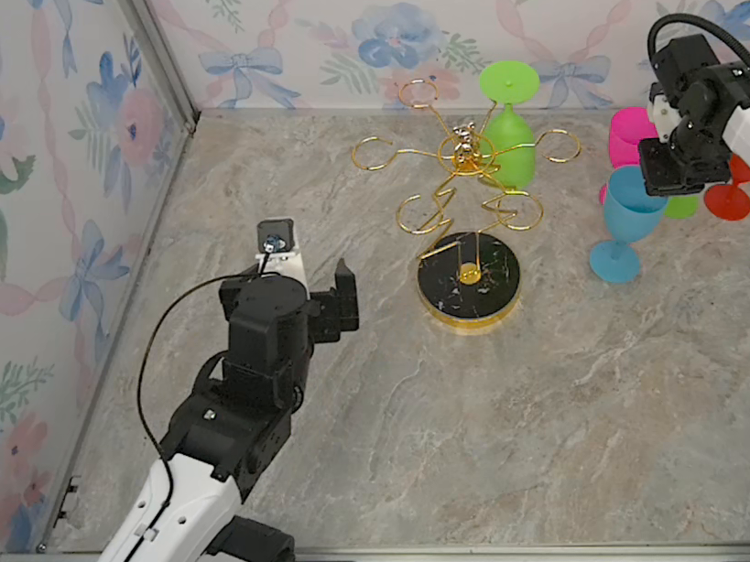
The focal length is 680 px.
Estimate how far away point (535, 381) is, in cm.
92.2
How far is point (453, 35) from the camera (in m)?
1.150
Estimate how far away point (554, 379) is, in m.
0.927
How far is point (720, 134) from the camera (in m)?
0.672
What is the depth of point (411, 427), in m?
0.880
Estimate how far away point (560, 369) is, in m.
0.936
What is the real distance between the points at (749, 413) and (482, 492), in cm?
36.5
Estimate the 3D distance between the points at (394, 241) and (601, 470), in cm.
44.5
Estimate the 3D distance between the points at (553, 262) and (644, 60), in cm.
40.4
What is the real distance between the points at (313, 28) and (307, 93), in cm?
15.2
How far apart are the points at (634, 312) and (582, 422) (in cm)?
18.4
